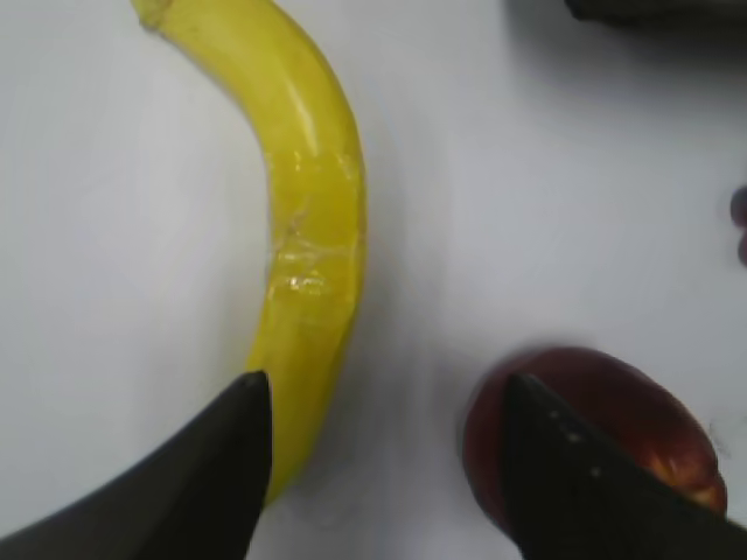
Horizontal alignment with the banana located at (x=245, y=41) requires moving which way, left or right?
left

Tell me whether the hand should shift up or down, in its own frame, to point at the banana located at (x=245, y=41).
up

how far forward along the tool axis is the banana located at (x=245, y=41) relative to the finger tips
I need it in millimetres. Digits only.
95

